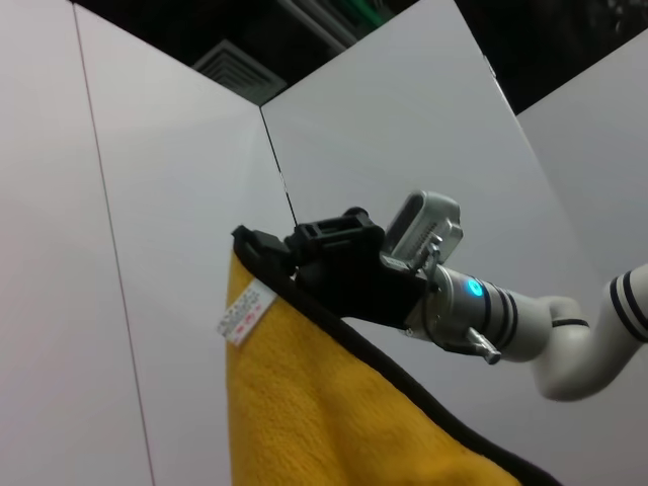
pixel 114,97 depth: 779 mm
measured depth of pixel 505,150: 830 mm
camera-nearest of pixel 126,226 and pixel 286,72: pixel 126,226
pixel 619,155 or pixel 436,168 farther away: pixel 619,155
Euclidean pixel 485,22–pixel 436,168: 2308 mm
pixel 485,22 distance from lens: 2896 mm
